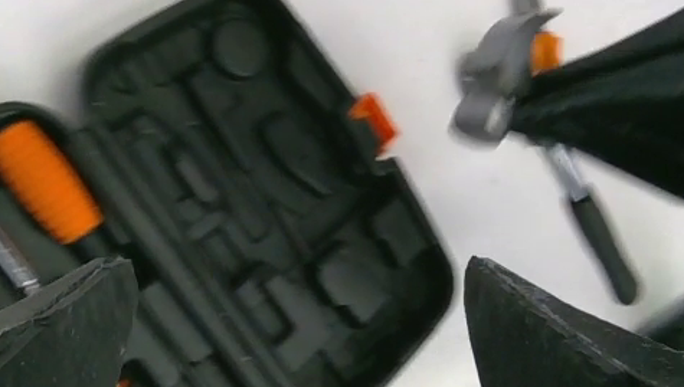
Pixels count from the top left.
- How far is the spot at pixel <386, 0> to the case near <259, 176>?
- 175 millimeters
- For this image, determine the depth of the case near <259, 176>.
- 384 millimeters
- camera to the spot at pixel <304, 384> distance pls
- 387 millimeters
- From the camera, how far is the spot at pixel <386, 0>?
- 464 millimeters
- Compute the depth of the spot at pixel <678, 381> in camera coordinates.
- 78 millimeters
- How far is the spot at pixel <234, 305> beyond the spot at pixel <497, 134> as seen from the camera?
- 110 millimeters
